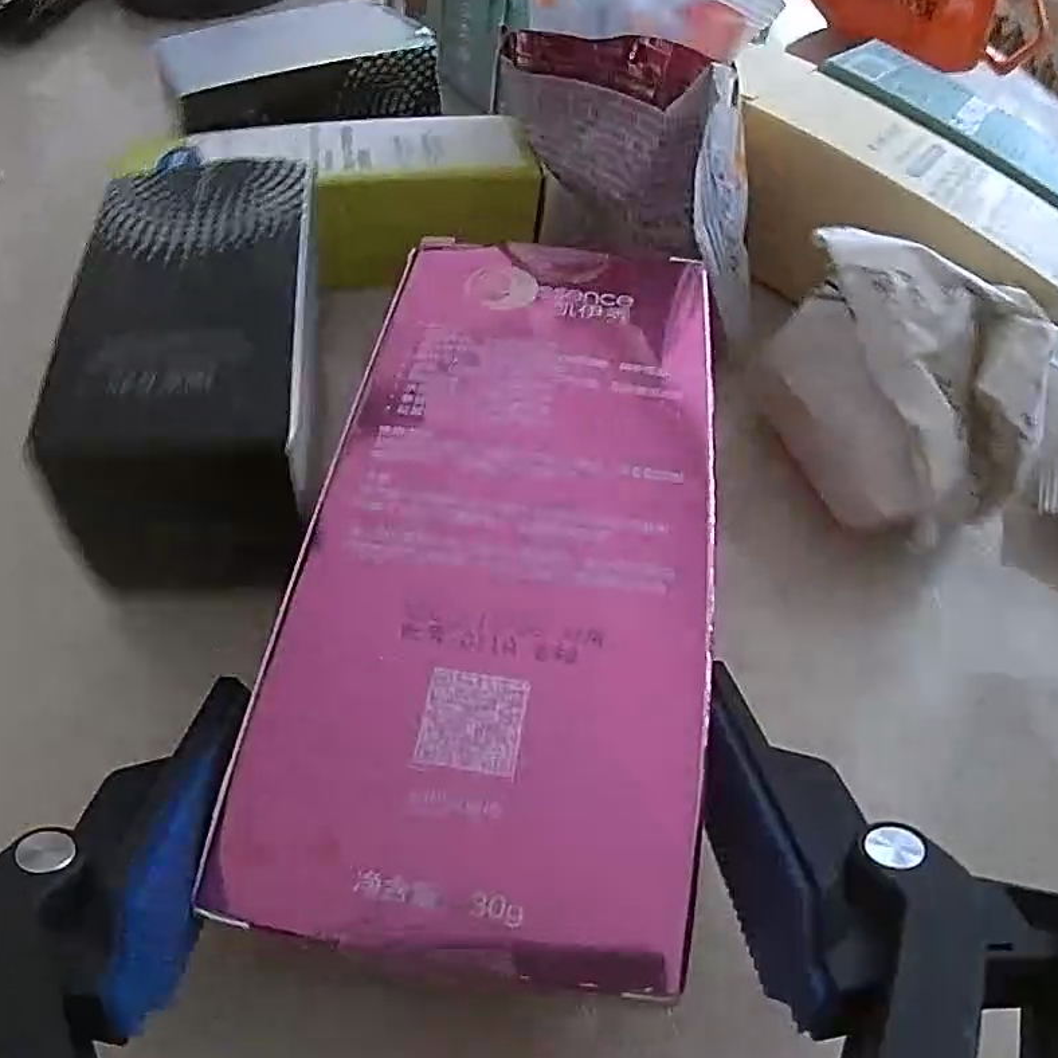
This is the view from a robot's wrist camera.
Is the long pink box at (522, 479) skinnier than 100 mm? Reply YES or NO.

YES

If the black box at (173, 386) marks the destination, how far should the long pink box at (522, 479) travel left/right, up/down and forward/back as the camera sees it? Answer in mm.

50 mm to the left, 13 mm up, 8 mm back

